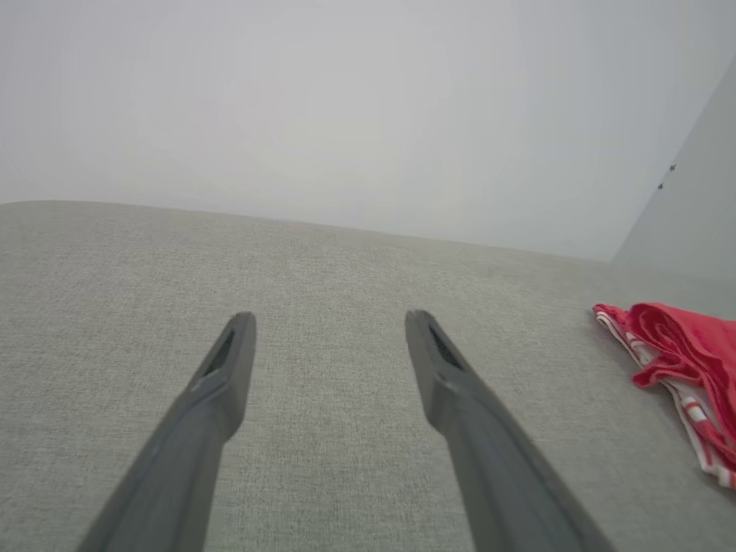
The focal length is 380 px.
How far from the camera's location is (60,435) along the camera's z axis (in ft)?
0.595

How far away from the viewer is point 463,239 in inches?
28.71

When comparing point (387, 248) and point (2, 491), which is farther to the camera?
point (387, 248)

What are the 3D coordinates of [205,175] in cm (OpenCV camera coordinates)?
(-25.8, -16.1, 57.9)

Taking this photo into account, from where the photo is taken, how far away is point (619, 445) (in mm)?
253

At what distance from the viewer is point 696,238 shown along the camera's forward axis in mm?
814

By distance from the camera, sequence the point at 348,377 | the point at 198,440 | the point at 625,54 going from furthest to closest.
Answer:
the point at 625,54, the point at 348,377, the point at 198,440

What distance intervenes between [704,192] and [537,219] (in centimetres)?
33.5

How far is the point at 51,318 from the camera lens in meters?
0.243

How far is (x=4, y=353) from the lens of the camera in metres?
0.214

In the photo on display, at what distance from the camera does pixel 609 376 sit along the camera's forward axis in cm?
30.5

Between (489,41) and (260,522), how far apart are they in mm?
623

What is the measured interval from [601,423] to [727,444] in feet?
0.250

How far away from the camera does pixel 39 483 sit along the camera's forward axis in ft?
0.531

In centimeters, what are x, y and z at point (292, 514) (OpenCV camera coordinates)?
(-3.6, 11.3, 17.9)

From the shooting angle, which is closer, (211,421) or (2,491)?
(211,421)

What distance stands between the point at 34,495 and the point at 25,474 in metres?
0.013

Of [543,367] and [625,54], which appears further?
[625,54]

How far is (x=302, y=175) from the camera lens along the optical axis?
60.7cm

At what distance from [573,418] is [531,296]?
0.147 meters

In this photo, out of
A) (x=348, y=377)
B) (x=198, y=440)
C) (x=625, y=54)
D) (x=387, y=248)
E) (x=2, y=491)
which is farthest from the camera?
(x=625, y=54)

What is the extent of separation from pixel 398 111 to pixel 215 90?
0.895ft

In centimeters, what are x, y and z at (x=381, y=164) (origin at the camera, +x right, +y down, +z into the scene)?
(2.2, -18.4, 62.1)
